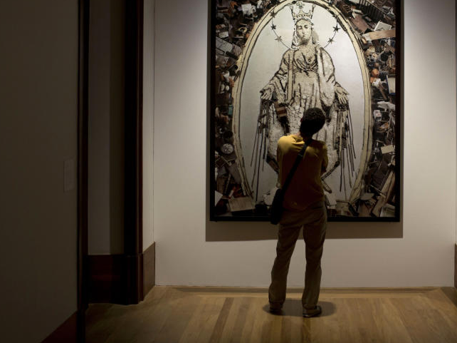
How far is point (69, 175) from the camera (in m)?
2.58
